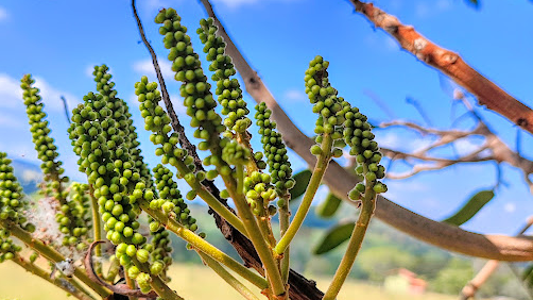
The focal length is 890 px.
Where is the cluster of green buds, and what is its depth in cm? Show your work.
Position in the image: (112, 182)
Edges: (86, 95), (143, 290)
Apparent size = sqrt((143 - 86)^2 + (290 - 95)^2) = 203 px
Actual size ≈ 5.8 cm
Distance from the camera = focal length * actual size / apparent size = 890 * 5.8 / 203 = 25.4 cm
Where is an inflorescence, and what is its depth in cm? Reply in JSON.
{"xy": [132, 175], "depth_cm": 25.0}
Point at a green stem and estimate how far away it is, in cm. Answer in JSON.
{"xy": [342, 265], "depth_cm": 26.0}
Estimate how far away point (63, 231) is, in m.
0.325
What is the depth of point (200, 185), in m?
0.238
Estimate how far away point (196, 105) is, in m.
0.226
